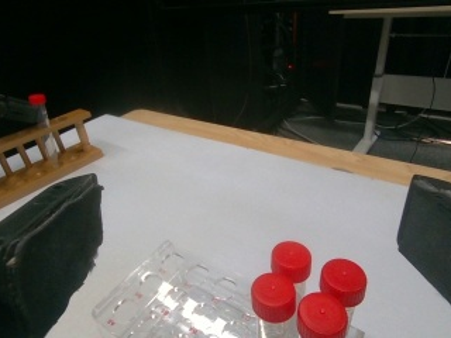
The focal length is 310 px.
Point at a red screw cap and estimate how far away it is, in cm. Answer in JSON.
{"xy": [292, 257], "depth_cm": 15.7}
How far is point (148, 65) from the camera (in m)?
1.644
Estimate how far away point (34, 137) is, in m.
0.453
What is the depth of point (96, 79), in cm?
141.5
